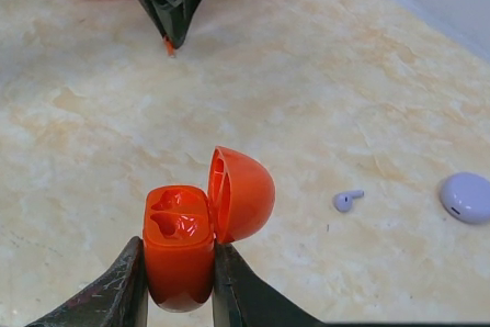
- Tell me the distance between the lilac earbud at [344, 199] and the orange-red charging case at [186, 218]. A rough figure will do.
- 29 centimetres.
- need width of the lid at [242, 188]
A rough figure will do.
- 2 centimetres.
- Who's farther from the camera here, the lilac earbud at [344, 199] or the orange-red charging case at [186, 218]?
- The lilac earbud.
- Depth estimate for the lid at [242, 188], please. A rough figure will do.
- 12 centimetres.
